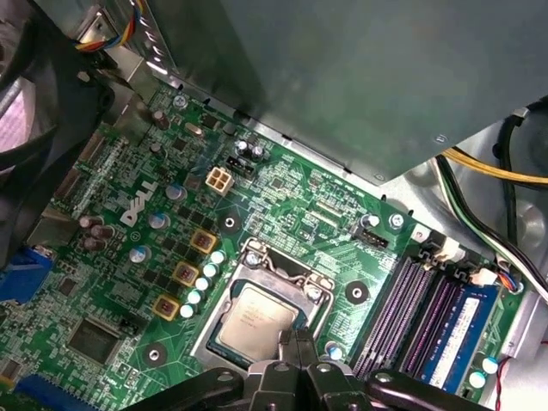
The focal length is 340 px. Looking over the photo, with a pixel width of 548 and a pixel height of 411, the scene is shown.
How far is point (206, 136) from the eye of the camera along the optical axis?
0.184 m

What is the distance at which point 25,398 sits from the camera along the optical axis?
0.149 meters

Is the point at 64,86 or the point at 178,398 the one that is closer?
the point at 178,398

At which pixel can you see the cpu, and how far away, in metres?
(258, 319), 0.166 metres

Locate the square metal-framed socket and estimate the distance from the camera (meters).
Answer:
[256,266], 0.173 meters

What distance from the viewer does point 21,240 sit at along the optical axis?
12.1 cm

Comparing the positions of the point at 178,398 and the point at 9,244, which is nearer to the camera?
the point at 178,398

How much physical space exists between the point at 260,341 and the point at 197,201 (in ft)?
0.255

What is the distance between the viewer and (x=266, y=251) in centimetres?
17.5

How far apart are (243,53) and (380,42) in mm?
62

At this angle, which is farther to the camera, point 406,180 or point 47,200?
point 406,180

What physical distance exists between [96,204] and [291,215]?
0.333 ft

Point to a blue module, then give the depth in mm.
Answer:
(455,330), 157 mm

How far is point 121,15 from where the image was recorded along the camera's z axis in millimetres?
146

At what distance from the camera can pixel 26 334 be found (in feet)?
0.540

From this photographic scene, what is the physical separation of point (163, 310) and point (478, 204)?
7.19 inches

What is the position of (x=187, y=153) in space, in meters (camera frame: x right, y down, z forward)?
(-0.047, -0.028, 0.182)

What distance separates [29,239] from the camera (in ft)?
0.464

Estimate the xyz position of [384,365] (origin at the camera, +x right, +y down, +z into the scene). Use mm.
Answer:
(54, 79, 165)

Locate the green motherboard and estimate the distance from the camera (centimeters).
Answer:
(296, 215), 18.0 centimeters

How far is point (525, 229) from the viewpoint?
196 millimetres
